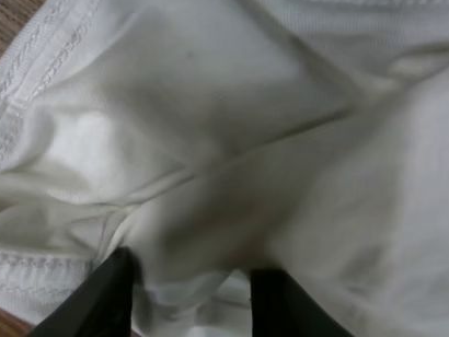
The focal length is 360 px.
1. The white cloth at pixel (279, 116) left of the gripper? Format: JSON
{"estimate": false}
